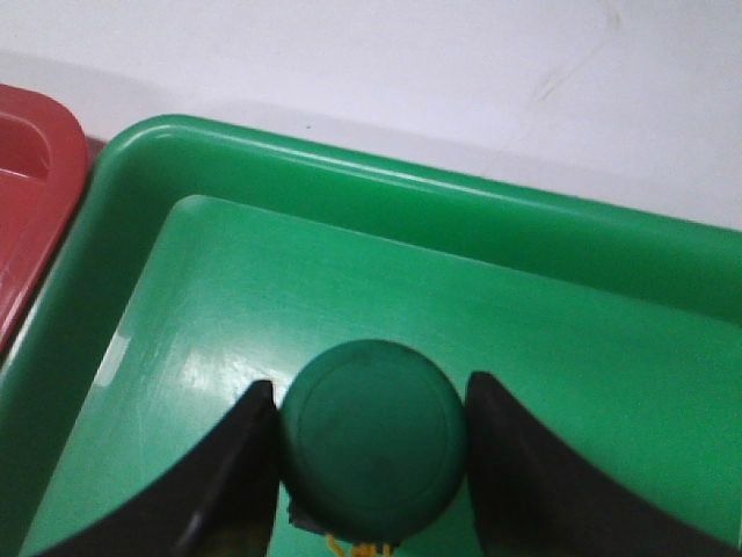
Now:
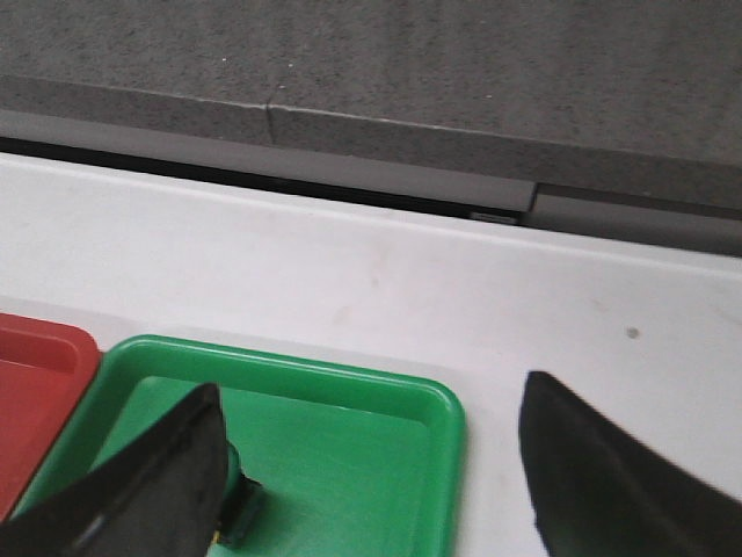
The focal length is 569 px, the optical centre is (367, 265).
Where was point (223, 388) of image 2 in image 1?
[325, 225]
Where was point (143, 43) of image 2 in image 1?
out of view
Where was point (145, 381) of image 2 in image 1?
[185, 202]
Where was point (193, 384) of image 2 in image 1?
[269, 215]
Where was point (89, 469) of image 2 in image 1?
[95, 361]
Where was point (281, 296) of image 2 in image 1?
[425, 48]
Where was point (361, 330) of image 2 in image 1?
[592, 121]
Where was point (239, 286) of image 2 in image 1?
[343, 25]
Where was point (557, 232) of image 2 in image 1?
out of view
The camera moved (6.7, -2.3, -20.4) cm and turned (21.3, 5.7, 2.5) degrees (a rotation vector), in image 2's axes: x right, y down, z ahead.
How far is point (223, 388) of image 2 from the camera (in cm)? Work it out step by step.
Same point in image 1: (325, 225)
Lens distortion: small
Without the rotation = (325, 225) rotated by (-21.3, -5.7, -2.5) degrees = (267, 446)
Disparity in y = 446 - 388 = 58 px
Pixels from centre = 446 - 265 = 181 px
Depth = (focal length × move down - pixels from centre × move ahead) / disparity = (569 × (-2.3) - 181 × (-20.4)) / 58 = (-1308.7 - (-3692.4)) / 58 = 2383.7 / 58 = 41.1 cm
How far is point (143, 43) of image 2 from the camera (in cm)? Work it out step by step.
Same point in image 1: out of view, so can't triangulate
Depth by eye ≈ 53.0 cm
